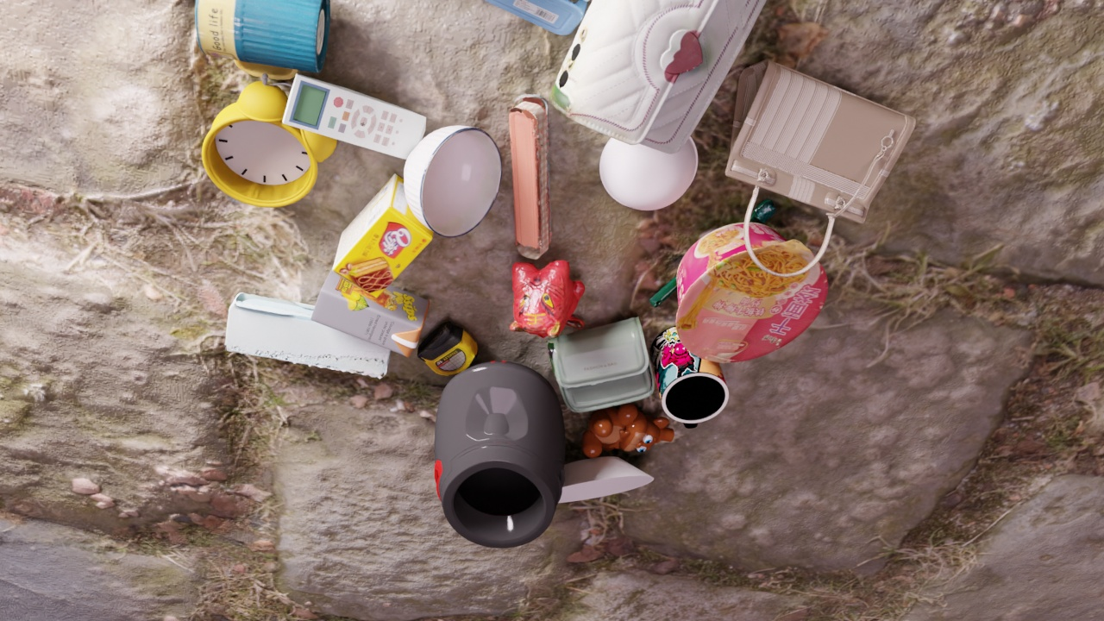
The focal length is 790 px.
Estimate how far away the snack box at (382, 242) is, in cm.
88.0
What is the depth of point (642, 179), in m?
0.850
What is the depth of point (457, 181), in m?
0.810
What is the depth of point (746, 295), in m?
0.889
